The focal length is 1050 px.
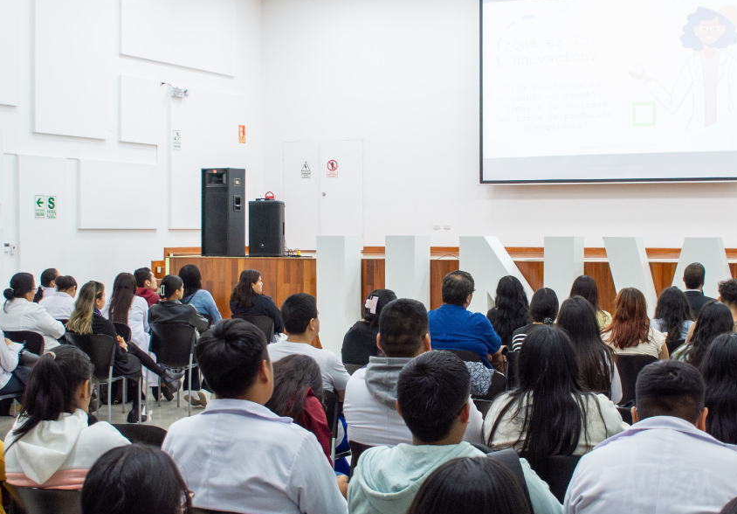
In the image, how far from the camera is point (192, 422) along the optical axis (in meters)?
3.10

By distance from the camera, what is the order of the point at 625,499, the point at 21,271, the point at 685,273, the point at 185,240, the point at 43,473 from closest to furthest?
the point at 625,499, the point at 43,473, the point at 685,273, the point at 21,271, the point at 185,240

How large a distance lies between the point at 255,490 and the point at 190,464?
0.70 ft

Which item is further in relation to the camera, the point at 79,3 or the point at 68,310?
the point at 79,3

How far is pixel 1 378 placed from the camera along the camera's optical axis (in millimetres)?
6824

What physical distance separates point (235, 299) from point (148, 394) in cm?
200

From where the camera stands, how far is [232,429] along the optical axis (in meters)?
2.99

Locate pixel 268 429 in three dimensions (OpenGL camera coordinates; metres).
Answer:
(-0.28, -0.49, -2.97)

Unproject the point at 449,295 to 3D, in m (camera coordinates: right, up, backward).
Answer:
(0.44, -0.21, -5.67)

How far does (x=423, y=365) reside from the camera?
2.85 meters

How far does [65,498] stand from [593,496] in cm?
154

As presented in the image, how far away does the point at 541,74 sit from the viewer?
14069 millimetres

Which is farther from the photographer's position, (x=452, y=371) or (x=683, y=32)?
(x=683, y=32)

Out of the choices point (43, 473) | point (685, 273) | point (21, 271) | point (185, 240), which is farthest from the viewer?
point (185, 240)

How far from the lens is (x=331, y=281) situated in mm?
10887

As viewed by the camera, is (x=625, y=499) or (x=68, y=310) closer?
(x=625, y=499)

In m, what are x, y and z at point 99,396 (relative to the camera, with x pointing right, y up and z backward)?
(-2.19, -1.14, -8.64)

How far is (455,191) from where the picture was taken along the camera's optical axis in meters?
15.0

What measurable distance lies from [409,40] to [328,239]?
5279 millimetres

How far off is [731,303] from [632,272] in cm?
415

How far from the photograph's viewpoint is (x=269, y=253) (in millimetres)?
12650

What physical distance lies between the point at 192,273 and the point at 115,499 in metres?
7.05

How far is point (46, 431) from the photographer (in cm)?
327
